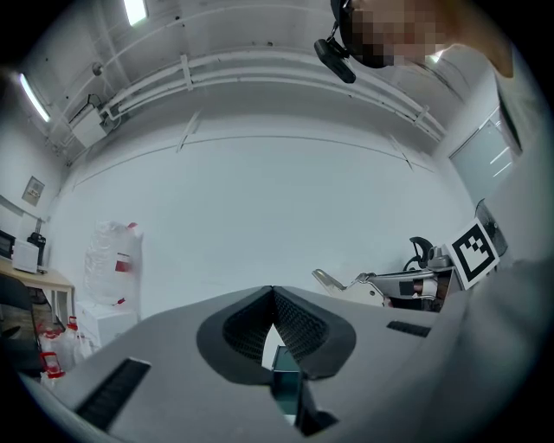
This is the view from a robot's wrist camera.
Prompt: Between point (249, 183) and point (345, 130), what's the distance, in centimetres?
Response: 140.3 cm

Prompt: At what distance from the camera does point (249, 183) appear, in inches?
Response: 32.4 in

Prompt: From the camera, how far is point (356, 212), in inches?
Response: 31.6 in

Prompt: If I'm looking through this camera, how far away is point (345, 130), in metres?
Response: 1.284 m

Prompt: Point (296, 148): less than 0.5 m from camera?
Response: No

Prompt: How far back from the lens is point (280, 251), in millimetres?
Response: 681 mm

